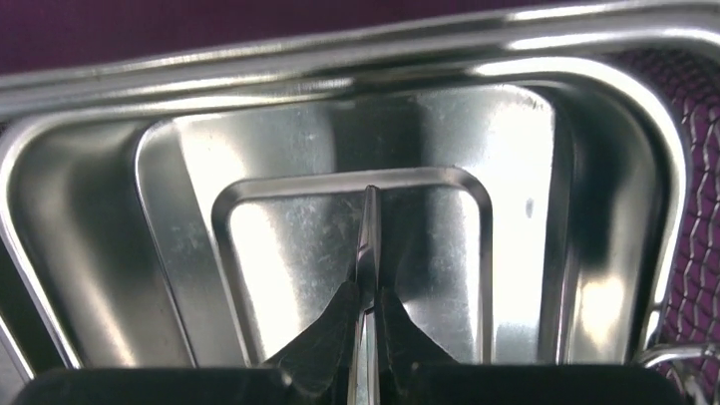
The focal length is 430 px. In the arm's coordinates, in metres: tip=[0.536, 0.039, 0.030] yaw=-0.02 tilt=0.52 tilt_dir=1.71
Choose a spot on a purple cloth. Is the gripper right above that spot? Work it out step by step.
Purple cloth: pixel (21, 35)
Where the gripper would land: (369, 286)
Offset right in the image ≈ -0.111 m
Offset up in the image ≈ 0.084 m
Image right, in the arm's axes = (cos(yaw), sin(yaw)) = (cos(-0.02), sin(-0.02)) = (1.000, -0.020)
Image up, in the arm's axes = (-sin(yaw), cos(yaw)) = (0.020, 1.000)
Move = offset right × image right + offset up × image up = -0.111 × (1.000, -0.020) + 0.084 × (0.020, 1.000) = (-0.109, 0.086) m
Target = tip + move = (0.536, 0.039) + (-0.109, 0.086) = (0.427, 0.125) m
Length of the move = √((-0.109)² + 0.086²) = 0.139 m
Lined up (within 0.02 m)? 0.139 ≥ 0.02, so no
